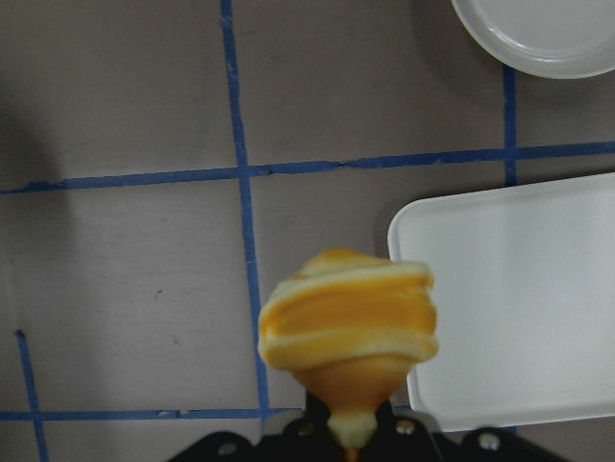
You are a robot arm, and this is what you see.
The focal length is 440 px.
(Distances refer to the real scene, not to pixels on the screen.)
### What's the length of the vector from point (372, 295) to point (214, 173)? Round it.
0.31 m.

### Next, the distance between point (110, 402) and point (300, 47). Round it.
0.40 m.

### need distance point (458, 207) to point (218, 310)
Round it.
0.25 m.

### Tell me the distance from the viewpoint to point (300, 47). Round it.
0.39 m.

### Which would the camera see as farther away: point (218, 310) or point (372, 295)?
Point (218, 310).

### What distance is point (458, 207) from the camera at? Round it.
0.40 m.

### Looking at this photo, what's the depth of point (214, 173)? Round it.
0.41 m.

